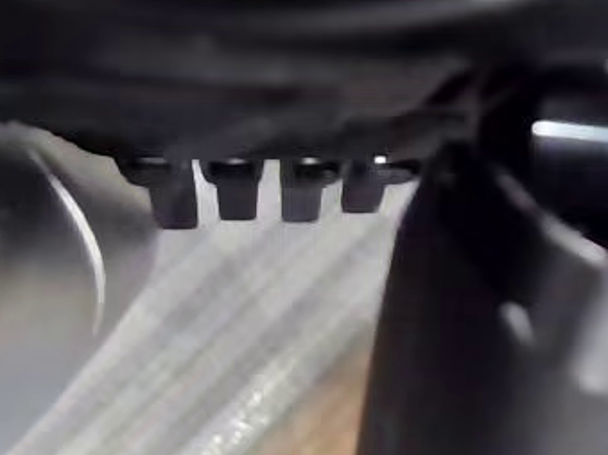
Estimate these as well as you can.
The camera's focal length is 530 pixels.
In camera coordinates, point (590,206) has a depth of 0.05 metres.
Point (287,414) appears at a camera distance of 0.83 metres.
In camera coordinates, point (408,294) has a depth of 0.06 metres.
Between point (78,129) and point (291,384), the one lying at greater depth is point (291,384).
